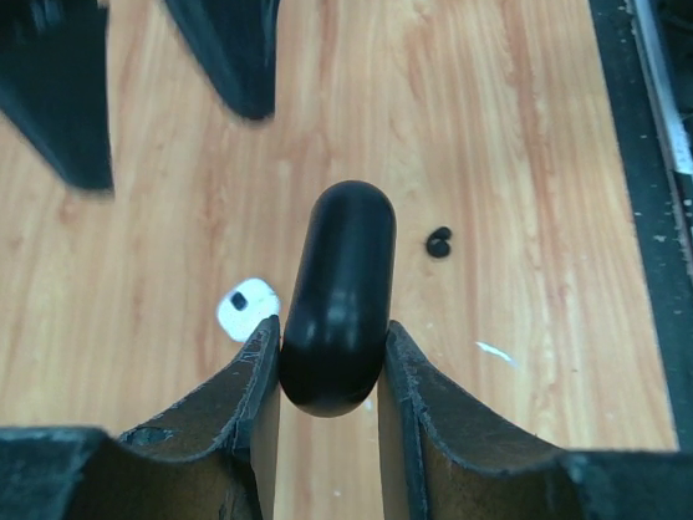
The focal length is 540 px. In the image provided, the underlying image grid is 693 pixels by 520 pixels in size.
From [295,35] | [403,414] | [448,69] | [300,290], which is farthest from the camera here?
[295,35]

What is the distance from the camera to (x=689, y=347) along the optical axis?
378 mm

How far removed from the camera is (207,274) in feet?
1.667

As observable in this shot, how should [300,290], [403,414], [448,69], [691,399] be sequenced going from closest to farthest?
[403,414]
[300,290]
[691,399]
[448,69]

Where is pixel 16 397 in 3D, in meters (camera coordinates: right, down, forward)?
(-0.326, 0.136, 0.519)

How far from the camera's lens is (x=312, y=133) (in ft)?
1.747

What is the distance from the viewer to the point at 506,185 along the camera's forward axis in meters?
0.456

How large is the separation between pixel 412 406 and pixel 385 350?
37 millimetres

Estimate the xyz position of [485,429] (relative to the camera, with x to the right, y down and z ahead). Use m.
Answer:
(0.020, 0.025, 0.078)

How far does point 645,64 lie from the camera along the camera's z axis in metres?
0.464

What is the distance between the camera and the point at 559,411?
1.260 feet

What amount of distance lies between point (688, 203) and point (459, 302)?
188 mm

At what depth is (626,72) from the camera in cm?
46.6

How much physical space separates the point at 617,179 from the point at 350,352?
39.0 centimetres

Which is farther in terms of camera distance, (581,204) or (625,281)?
(581,204)

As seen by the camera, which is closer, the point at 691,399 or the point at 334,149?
the point at 691,399

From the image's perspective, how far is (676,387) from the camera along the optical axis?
372 millimetres

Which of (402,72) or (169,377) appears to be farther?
(402,72)

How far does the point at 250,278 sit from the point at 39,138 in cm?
34.5

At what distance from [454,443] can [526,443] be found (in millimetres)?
10

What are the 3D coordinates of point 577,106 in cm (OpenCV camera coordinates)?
(19.8, -13.2, 46.4)

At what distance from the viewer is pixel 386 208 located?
138 mm

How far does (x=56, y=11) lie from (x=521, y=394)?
362 mm
